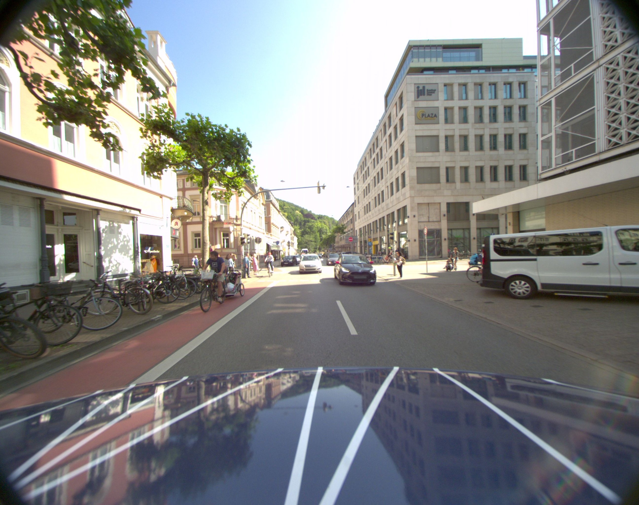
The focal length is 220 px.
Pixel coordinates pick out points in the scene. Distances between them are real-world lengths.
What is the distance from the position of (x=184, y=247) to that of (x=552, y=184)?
33886 millimetres

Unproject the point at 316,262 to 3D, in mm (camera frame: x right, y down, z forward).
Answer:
(-327, 553, 17129)

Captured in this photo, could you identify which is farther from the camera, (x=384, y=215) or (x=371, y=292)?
(x=384, y=215)

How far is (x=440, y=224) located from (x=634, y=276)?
27.9 meters

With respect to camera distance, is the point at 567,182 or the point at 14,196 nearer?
the point at 14,196

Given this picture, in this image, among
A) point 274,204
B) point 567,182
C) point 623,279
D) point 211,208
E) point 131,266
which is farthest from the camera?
point 274,204

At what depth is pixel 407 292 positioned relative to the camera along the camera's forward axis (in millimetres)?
9476

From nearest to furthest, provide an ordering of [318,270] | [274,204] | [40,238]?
1. [40,238]
2. [318,270]
3. [274,204]

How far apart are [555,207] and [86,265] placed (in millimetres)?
24697

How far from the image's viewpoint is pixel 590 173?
9060 millimetres

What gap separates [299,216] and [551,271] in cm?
4458

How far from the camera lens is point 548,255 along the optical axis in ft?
19.8

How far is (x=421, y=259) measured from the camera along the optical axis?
30857mm

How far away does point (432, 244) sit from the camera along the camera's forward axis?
102 ft

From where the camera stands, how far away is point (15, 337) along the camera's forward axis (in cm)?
317

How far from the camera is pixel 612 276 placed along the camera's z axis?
5349mm

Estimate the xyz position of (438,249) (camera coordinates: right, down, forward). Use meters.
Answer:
(16.31, -0.77, 30.96)

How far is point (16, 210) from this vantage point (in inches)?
305

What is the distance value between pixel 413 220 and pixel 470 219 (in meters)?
8.09

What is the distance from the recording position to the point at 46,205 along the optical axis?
8679mm

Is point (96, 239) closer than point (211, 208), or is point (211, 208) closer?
point (96, 239)

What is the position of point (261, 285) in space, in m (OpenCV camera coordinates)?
(-3.28, 1.68, 12.52)

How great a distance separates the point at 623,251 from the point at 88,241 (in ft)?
60.8
